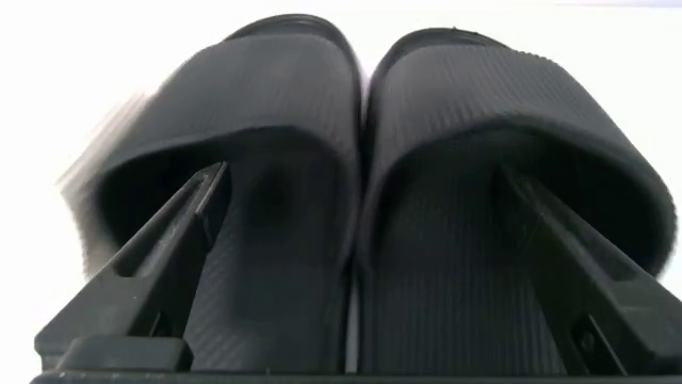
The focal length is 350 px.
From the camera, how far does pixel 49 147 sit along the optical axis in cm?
21.9

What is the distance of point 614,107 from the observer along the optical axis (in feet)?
0.643

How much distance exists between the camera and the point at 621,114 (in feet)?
0.656

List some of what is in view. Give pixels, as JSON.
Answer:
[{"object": "black slippers", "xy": [266, 107]}]

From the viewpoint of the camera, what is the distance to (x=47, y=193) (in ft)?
0.652

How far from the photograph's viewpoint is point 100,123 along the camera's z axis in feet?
0.731

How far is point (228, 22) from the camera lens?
6.64 inches
